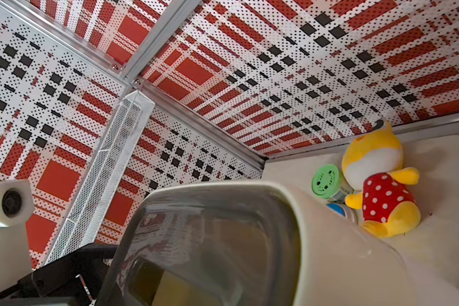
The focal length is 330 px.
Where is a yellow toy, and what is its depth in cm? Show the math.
Location: (373, 159)
Edge pixels: (353, 140), (408, 231)
Span in the image = sqrt((408 - 353)^2 + (231 - 140)^2) = 106 px
Physical span ≈ 16.8 cm
Distance from the camera = focal length * physical span / span in the image = 330 * 16.8 / 106 = 52.3 cm
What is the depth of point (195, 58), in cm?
68.3
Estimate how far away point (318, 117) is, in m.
0.747
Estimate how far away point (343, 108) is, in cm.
68.7
